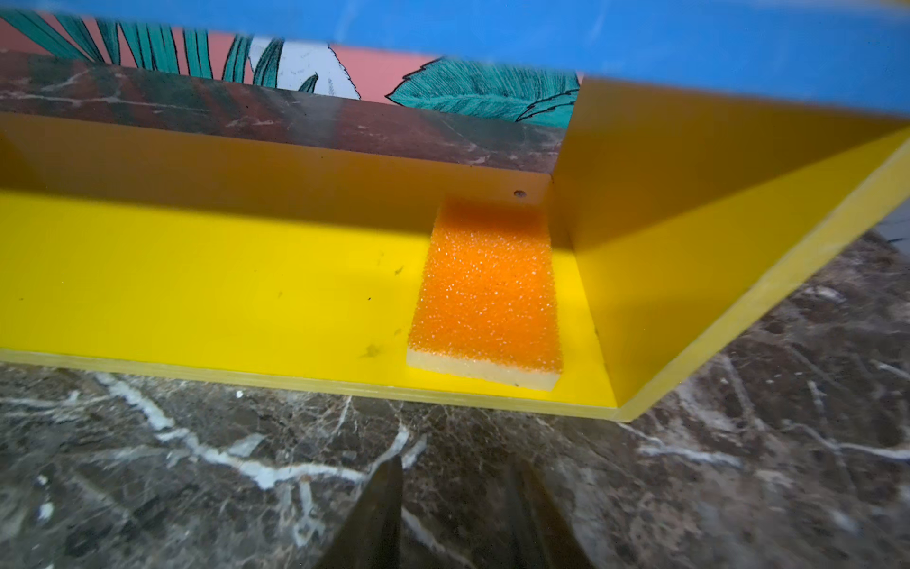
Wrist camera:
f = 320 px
The sideways direction that takes the gripper toward the orange sponge is right.
The horizontal direction the orange sponge must move in the image to reach the blue board located at column 823, row 52 is right.
the blue board located at column 823, row 52 is the destination; in depth from the camera, the orange sponge goes closer
In image terms, the vertical direction the blue board located at column 823, row 52 must move to reach the orange sponge is down.
